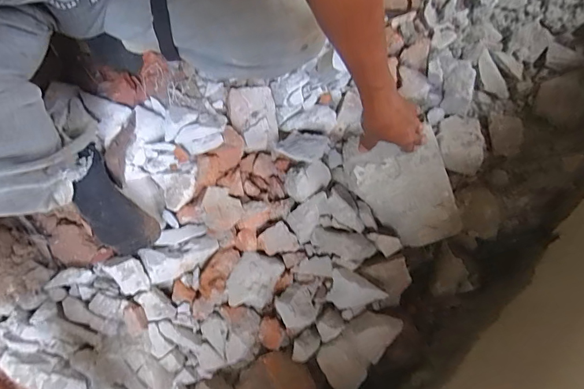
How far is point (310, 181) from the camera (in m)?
0.667
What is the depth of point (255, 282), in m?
0.654
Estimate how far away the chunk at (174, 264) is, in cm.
66.6
